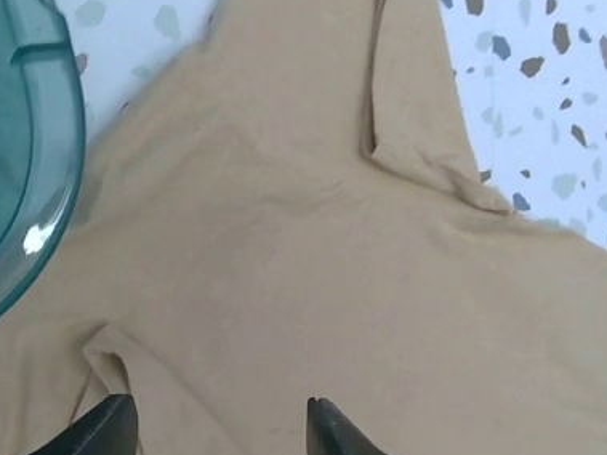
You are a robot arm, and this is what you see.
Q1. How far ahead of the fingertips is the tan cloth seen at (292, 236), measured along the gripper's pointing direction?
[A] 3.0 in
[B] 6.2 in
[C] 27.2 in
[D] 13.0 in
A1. [B]

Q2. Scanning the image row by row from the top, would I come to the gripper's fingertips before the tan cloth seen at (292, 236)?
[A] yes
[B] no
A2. [B]

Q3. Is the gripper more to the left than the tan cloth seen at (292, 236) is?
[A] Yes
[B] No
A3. [A]

